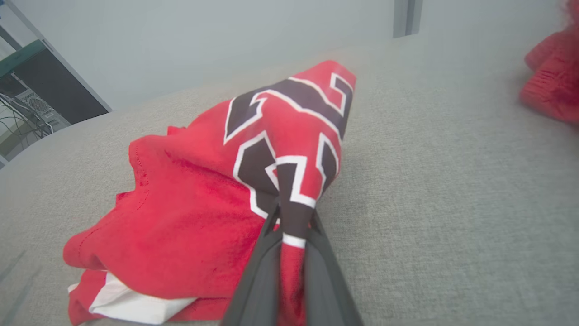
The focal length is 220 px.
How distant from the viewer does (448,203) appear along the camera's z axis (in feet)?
0.468

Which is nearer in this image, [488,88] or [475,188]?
[475,188]

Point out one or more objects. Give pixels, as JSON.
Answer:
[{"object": "cloth", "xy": [289, 181]}]

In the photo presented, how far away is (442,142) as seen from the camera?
0.561 ft

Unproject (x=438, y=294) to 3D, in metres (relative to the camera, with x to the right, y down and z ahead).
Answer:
(0.080, 0.060, 0.117)

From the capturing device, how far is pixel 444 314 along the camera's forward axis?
0.364 feet

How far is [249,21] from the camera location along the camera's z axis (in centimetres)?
55.5

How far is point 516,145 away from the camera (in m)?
0.154

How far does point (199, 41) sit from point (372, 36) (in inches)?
18.13

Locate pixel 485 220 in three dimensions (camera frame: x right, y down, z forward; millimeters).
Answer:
(118, 24, 131)

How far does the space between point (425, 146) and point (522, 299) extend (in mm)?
111

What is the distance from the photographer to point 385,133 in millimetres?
190

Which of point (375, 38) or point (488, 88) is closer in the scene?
point (488, 88)

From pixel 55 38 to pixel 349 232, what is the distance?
3.229ft

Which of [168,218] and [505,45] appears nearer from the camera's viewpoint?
[168,218]

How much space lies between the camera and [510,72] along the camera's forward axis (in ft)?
0.654

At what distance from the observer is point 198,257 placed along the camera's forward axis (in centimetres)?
11.7

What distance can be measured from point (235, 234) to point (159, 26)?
2.339 ft
